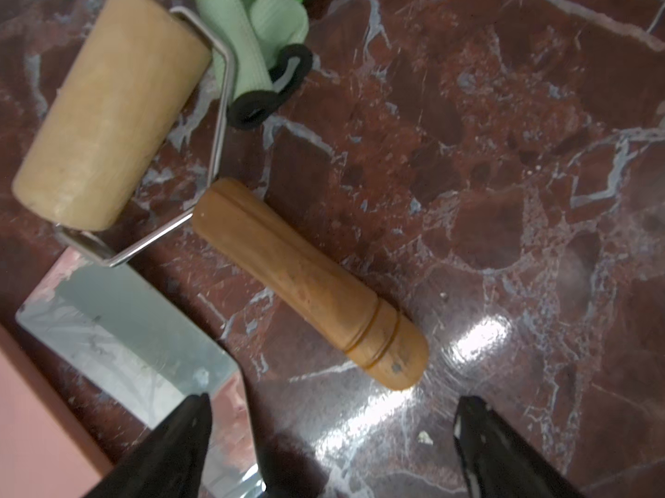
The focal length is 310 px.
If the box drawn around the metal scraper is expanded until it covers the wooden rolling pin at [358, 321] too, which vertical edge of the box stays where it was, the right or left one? Left.
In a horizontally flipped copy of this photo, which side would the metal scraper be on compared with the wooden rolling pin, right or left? Right.
